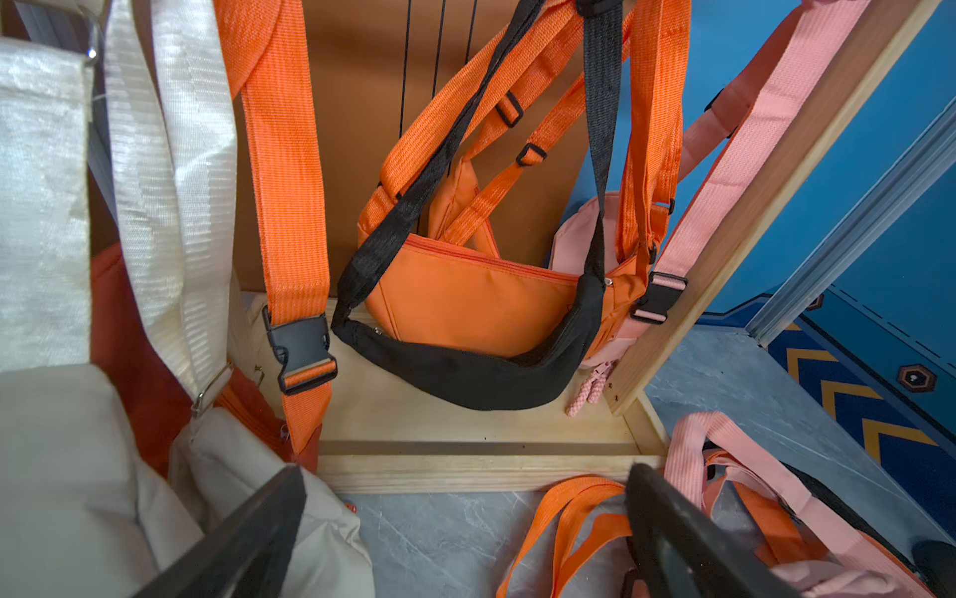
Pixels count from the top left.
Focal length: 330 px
does the gripper's pointing line pass within 5 cm of the waist bag located at [493, 327]
Answer in JSON.
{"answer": false}
Tell the distance of the fingers tips to the pale wooden rack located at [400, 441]. In centimetres, please. Answer in JSON.
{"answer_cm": 34.6}
Tell me which way, left or right, the TCP should go for the orange strap located at [260, 26]. Answer in JSON.
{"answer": "left"}
